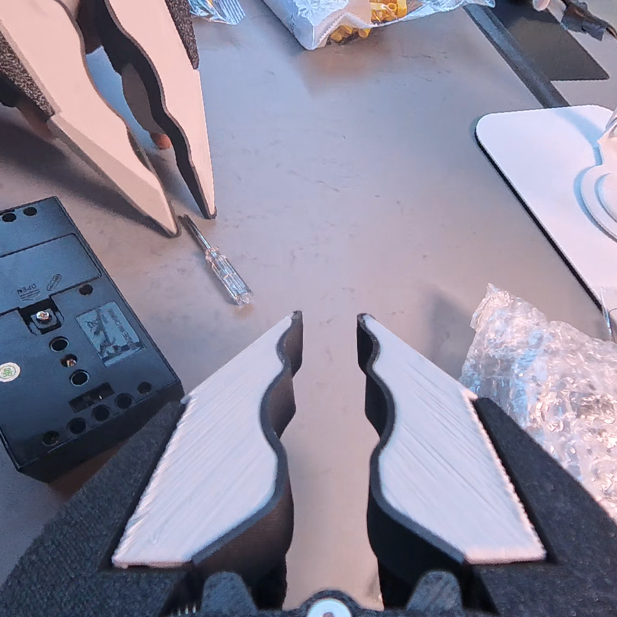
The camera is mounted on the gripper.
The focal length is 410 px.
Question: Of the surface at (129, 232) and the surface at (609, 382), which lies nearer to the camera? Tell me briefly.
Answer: The surface at (609, 382) is nearer.

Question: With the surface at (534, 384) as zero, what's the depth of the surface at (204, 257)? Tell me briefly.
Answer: by 0.050 metres

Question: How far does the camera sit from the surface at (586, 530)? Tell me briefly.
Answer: Approximately 0.060 metres.

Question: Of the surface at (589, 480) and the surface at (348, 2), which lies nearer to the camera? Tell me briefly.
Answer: It's the surface at (589, 480).

